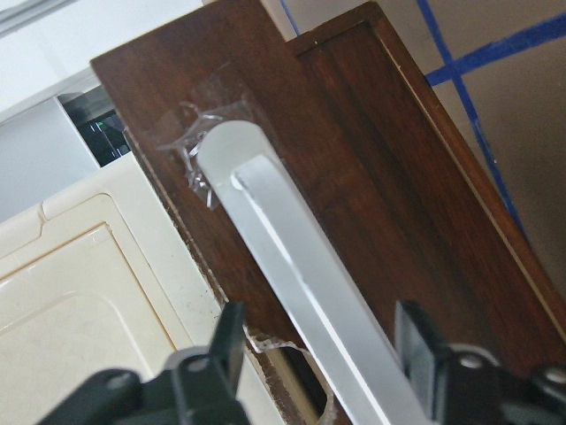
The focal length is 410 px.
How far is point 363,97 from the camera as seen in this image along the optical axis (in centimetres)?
29.8

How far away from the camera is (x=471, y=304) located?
11.34 inches

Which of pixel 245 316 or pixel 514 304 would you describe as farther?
pixel 514 304

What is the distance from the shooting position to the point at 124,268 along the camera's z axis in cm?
28.1

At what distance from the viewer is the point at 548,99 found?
215 millimetres

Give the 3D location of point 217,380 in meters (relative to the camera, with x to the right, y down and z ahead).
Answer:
(-0.017, 0.041, 0.099)

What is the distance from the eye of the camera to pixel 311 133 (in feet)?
0.612

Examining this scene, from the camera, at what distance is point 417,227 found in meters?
0.291

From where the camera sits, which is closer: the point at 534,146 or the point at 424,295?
the point at 534,146

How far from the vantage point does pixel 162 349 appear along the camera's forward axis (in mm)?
278

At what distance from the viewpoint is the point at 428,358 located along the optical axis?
116 mm

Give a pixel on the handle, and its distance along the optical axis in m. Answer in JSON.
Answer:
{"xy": [302, 266], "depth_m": 0.142}

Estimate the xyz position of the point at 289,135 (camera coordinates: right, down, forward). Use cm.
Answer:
(0.0, -3.3, 18.4)

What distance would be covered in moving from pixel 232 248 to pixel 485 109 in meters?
0.190

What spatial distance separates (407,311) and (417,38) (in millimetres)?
219

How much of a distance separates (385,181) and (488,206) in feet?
0.250

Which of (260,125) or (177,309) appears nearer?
(260,125)
